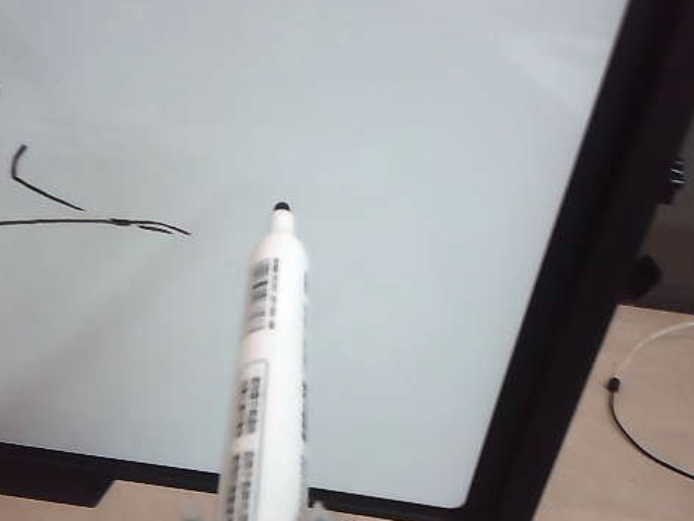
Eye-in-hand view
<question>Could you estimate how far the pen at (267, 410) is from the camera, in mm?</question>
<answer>about 111 millimetres</answer>
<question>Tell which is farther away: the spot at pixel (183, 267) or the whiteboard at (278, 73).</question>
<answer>the spot at pixel (183, 267)</answer>
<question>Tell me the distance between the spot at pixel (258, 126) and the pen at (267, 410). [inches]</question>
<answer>about 8.7 inches</answer>
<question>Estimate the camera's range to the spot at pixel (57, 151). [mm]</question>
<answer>about 322 millimetres</answer>
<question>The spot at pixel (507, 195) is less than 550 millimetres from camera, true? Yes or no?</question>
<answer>yes</answer>
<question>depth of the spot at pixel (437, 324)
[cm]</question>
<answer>about 35.6 centimetres</answer>
